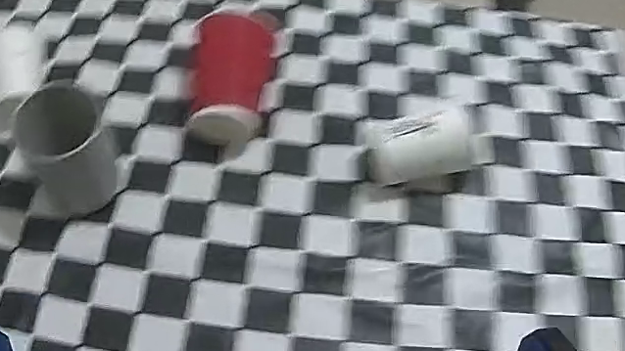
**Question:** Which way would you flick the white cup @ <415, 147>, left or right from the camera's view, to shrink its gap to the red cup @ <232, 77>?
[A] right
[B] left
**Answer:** B

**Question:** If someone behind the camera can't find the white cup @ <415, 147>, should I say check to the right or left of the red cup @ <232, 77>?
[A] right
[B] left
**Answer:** A

